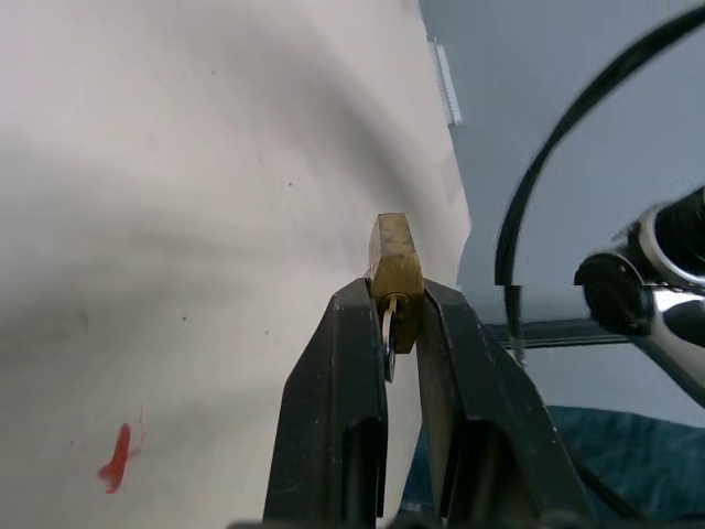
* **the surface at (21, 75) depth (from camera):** 0.106 m
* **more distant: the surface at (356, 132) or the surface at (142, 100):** the surface at (356, 132)
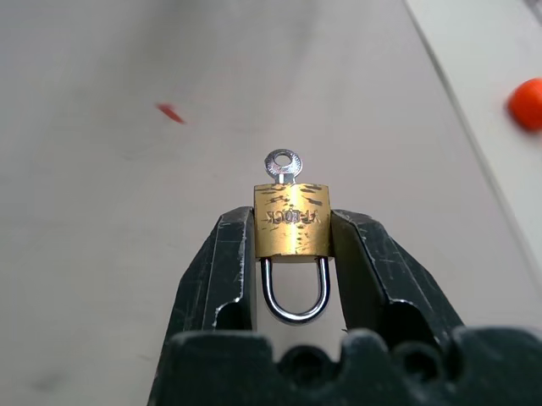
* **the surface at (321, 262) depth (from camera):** 0.099 m
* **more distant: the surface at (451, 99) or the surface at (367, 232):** the surface at (451, 99)
